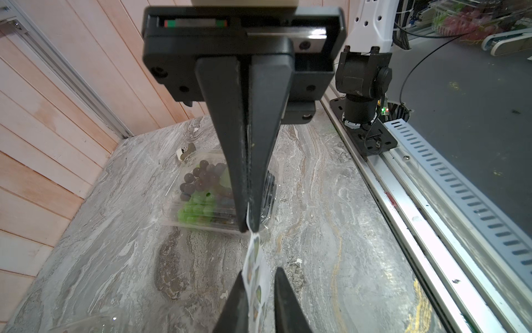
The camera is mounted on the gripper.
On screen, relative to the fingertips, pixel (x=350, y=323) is lower.
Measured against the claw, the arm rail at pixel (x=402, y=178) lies right.
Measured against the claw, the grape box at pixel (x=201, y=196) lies left.
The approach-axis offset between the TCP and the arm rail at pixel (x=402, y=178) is 21 centimetres.
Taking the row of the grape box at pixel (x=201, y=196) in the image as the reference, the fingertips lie below it.
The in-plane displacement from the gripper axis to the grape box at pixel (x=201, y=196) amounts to 10 centimetres to the left and 10 centimetres down.
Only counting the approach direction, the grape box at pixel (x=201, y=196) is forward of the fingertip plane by 21 centimetres.
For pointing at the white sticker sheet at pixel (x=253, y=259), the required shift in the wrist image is up.
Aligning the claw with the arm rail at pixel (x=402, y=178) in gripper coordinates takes 24 centimetres to the right and 7 centimetres down.
